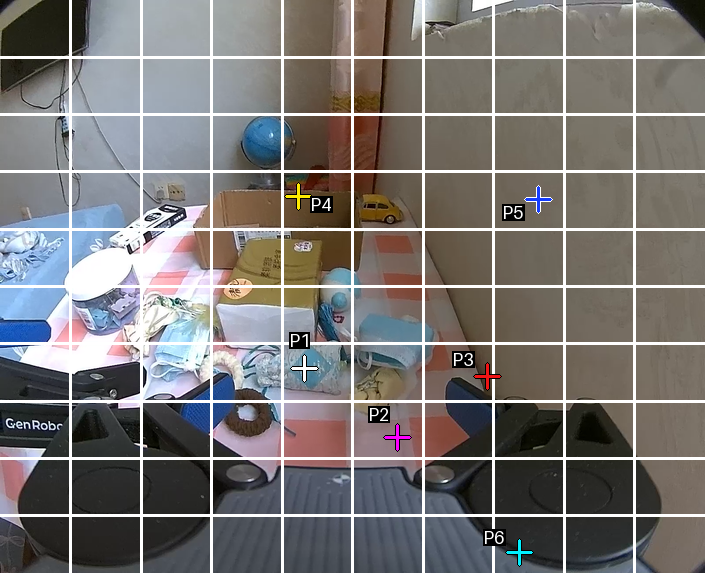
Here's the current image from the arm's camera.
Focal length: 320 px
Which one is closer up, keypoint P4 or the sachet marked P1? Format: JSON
{"answer": "sachet marked P1"}
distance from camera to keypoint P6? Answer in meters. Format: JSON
{"answer_m": 0.033}
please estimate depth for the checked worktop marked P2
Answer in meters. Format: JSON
{"answer_m": 0.258}
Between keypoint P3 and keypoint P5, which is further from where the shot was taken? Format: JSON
{"answer": "keypoint P3"}
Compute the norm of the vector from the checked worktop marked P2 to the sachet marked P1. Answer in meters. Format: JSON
{"answer_m": 0.100}
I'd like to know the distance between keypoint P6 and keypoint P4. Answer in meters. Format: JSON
{"answer_m": 0.527}
